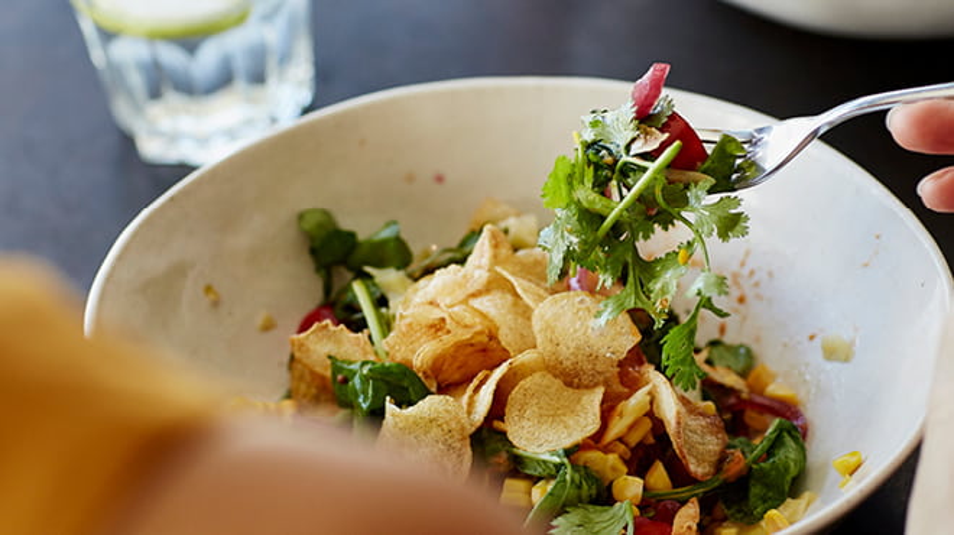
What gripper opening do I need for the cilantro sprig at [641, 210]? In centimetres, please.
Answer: 5.6
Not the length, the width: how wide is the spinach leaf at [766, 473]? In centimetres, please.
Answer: 2.1
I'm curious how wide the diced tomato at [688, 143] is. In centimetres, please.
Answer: 1.4
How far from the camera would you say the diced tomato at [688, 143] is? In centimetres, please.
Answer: 47.1
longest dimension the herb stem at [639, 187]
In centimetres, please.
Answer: 3.4
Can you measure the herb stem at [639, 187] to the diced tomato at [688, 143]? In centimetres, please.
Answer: 2.9
